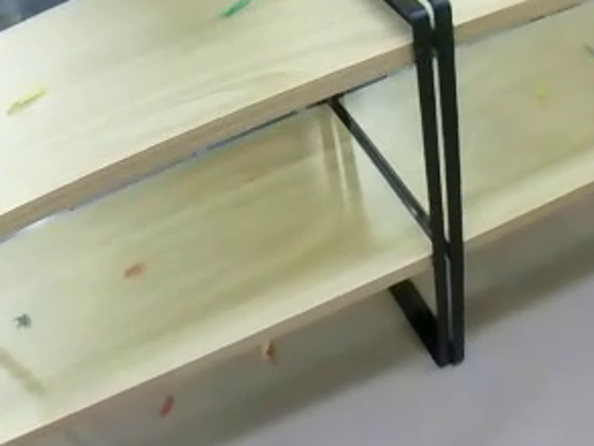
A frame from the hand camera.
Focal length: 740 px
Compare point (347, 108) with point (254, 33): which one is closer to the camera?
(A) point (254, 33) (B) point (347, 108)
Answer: (A) point (254, 33)
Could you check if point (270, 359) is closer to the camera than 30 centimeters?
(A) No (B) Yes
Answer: (A) No
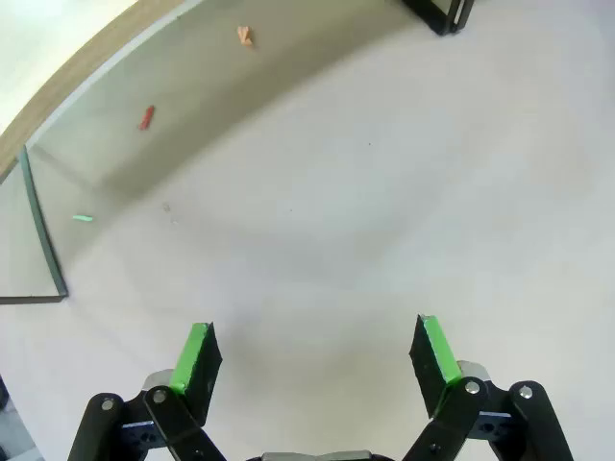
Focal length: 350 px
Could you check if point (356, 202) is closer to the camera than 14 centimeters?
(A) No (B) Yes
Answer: (A) No
